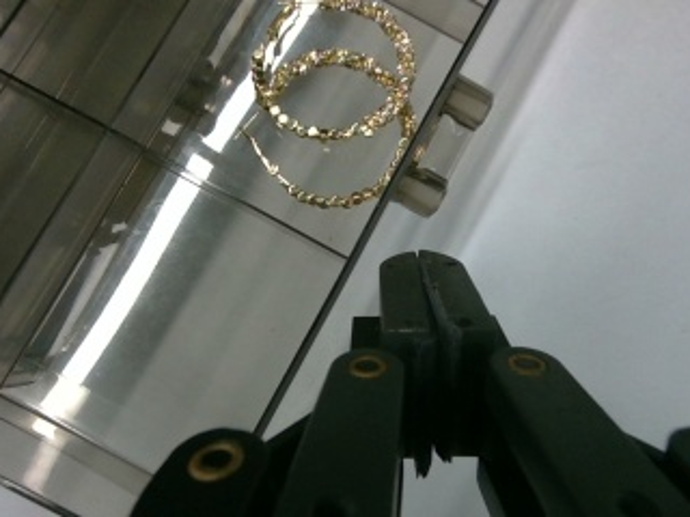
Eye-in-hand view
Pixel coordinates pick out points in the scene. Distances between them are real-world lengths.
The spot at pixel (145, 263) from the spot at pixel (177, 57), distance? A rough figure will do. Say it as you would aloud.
seventy-six millimetres
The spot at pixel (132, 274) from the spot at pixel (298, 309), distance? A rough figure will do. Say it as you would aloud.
fifty-eight millimetres
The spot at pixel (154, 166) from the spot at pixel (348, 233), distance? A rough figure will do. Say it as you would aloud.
seventy-two millimetres
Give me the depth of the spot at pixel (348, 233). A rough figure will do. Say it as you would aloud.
one hundred fifty-six millimetres
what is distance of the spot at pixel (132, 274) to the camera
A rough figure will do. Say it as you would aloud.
one hundred sixty-two millimetres
